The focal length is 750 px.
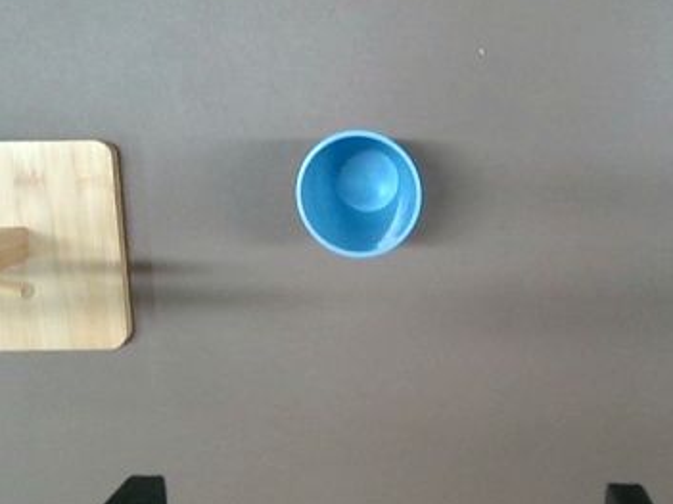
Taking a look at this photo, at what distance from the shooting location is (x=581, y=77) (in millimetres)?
542

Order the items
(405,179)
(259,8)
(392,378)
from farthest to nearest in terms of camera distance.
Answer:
(392,378), (259,8), (405,179)

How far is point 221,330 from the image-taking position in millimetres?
601

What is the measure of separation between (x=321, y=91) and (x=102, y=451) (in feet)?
1.109

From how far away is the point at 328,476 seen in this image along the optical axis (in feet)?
2.019

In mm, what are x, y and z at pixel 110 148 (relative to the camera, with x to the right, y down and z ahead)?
(-166, -77, 576)

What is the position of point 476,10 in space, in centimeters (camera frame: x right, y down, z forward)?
(10.4, -17.9, 54.0)

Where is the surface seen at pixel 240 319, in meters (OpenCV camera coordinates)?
(-0.073, 0.052, 0.598)

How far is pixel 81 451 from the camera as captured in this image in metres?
0.629

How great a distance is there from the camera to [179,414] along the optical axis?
0.616m

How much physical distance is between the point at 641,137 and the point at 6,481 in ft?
1.890

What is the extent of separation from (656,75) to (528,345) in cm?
23.2

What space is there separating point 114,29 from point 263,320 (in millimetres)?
243

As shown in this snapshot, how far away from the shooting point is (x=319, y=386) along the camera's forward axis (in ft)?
1.975

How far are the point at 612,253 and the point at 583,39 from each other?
0.547 feet

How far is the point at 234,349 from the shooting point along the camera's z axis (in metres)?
0.603

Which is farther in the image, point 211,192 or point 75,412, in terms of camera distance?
point 75,412

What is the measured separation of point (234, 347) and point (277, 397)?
5.2 centimetres

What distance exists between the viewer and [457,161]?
561 millimetres

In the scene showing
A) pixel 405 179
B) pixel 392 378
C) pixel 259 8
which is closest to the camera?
pixel 405 179

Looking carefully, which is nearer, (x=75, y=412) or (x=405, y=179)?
(x=405, y=179)

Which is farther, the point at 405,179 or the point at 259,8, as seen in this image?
the point at 259,8

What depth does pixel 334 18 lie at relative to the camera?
550 millimetres
